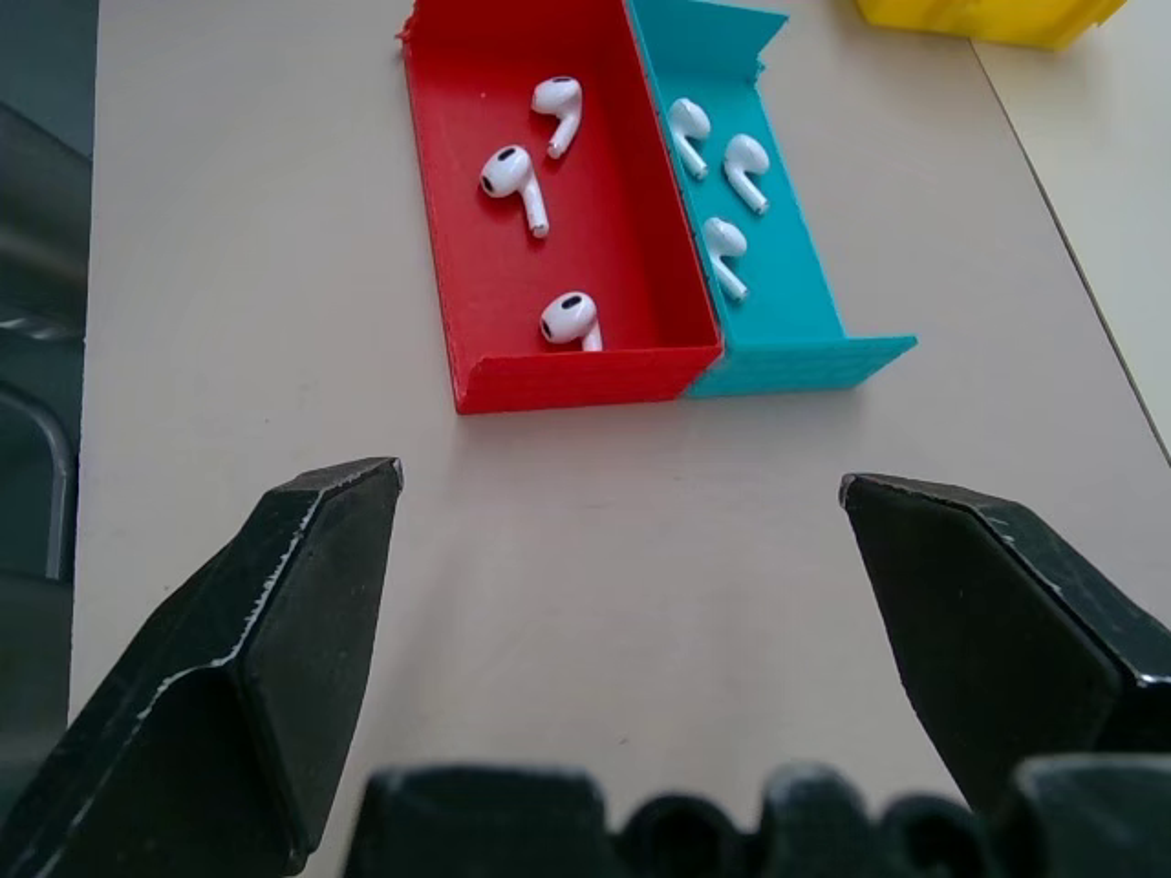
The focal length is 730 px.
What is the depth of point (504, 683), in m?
0.184
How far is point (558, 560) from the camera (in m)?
0.201
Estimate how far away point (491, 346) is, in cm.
21.9
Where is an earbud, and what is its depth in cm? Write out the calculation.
Location: (509, 174)
Endpoints: (491, 157), (545, 207)
Size in the image = √((545 − 491)² + (207 − 157)²) = 74 px
True size ≈ 2.3 cm
Depth = focal length × true size / size in the image = 730 × 2.3 / 74 = 22.7 cm
